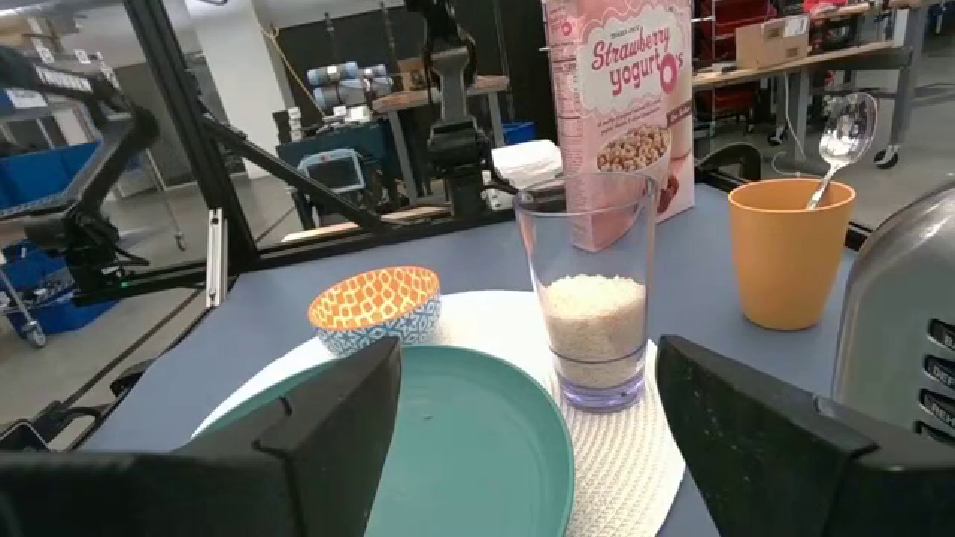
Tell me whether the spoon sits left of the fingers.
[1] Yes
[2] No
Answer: [2] No
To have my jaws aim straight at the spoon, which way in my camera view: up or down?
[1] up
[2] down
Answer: [1] up
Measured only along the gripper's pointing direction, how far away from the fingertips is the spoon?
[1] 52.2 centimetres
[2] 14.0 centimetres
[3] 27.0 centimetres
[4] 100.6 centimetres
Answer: [3] 27.0 centimetres
